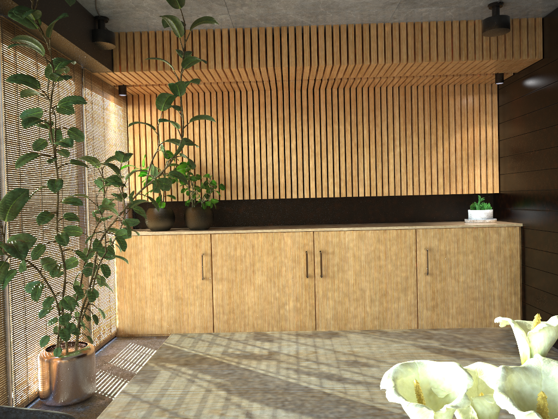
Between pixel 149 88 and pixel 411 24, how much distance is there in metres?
3.24

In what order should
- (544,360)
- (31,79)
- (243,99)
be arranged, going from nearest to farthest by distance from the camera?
(544,360) < (31,79) < (243,99)

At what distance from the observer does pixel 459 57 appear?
5.18 meters

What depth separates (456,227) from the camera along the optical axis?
5.77 metres

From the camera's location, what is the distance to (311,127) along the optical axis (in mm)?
6368

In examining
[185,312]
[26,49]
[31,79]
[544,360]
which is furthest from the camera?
[185,312]

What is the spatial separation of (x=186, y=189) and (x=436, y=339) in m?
4.26

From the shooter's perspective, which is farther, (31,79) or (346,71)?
(346,71)

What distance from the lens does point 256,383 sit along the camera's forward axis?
186 cm

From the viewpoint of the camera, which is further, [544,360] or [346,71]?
[346,71]

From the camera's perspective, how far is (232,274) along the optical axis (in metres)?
5.83

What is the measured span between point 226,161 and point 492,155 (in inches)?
138

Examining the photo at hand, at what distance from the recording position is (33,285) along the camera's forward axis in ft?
12.4

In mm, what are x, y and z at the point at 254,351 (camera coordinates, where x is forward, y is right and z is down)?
(2257, -116, 661)

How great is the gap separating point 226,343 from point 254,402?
0.72m

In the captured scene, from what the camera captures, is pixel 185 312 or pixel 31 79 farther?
pixel 185 312

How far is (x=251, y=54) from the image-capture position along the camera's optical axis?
5348mm

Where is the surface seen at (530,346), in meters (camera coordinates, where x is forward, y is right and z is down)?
(0.68, 0.35, 0.19)

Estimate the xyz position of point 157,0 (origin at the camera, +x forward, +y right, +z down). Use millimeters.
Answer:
(4458, -1118, -1928)

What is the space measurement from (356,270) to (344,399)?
416cm

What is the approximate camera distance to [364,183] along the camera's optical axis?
6.39m

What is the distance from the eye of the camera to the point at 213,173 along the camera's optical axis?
6612 mm

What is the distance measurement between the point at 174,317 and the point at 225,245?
3.55 ft
